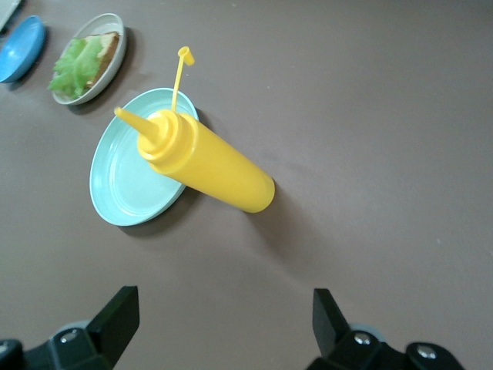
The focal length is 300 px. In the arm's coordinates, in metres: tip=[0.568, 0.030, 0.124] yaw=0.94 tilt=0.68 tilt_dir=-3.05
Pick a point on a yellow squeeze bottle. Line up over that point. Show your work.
Yellow squeeze bottle: pixel (179, 146)
Where the gripper would land: (301, 296)
Gap right in the picture ~ -0.027 m
Gap up in the picture ~ 0.090 m
Picture right, in the arm's axes = (cos(yaw), sin(yaw)) = (cos(0.94), sin(0.94)) = (0.590, 0.808)
Picture up, in the arm's axes = (-sin(yaw), cos(yaw)) = (-0.808, 0.590)
Move = gap right * picture right + gap up * picture up = -0.027 * (0.590, 0.808) + 0.090 * (-0.808, 0.590) = (-0.089, 0.031) m
New position = tip + move = (0.568, 0.030) + (-0.089, 0.031) = (0.479, 0.061) m
Length of the move = sqrt((-0.089)**2 + 0.031**2) = 0.094 m
Lined up before moving (within 0.02 m)? 0.094 >= 0.02, so no
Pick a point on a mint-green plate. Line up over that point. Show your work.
Mint-green plate: pixel (129, 193)
Where the gripper would land: (301, 296)
Gap right in the picture ~ -0.234 m
Gap up in the picture ~ 0.139 m
Picture right, in the arm's axes = (cos(yaw), sin(yaw)) = (cos(0.94), sin(0.94)) = (0.590, 0.808)
Picture up, in the arm's axes = (-sin(yaw), cos(yaw)) = (-0.808, 0.590)
Move = gap right * picture right + gap up * picture up = -0.234 * (0.590, 0.808) + 0.139 * (-0.808, 0.590) = (-0.250, -0.107) m
New position = tip + move = (0.568, 0.030) + (-0.250, -0.107) = (0.318, -0.077) m
Length of the move = sqrt((-0.250)**2 + (-0.107)**2) = 0.272 m
Lined up before moving (within 0.02 m)? 0.272 >= 0.02, so no
